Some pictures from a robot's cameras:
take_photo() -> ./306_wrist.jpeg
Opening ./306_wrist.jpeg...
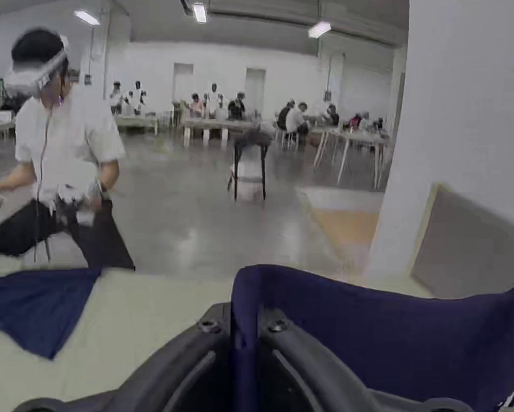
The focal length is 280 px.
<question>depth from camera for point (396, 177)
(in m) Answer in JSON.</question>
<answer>{"value_m": 1.32}</answer>
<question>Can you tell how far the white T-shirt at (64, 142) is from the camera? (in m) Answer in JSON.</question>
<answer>{"value_m": 0.83}</answer>
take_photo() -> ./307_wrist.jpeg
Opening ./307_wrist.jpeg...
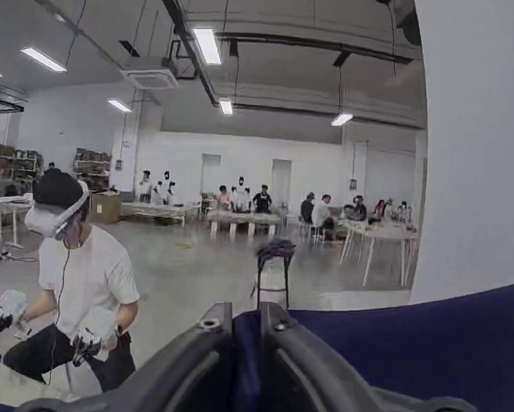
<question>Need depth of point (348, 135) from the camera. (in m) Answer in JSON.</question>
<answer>{"value_m": 8.45}</answer>
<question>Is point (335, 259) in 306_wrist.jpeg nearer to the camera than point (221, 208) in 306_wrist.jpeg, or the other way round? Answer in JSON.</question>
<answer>{"value": "point (335, 259) in 306_wrist.jpeg"}</answer>
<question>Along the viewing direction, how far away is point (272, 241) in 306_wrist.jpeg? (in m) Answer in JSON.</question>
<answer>{"value_m": 2.32}</answer>
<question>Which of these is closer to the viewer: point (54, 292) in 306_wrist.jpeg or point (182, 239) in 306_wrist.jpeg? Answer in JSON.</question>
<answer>{"value": "point (54, 292) in 306_wrist.jpeg"}</answer>
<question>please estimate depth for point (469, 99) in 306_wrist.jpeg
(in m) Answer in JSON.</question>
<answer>{"value_m": 0.81}</answer>
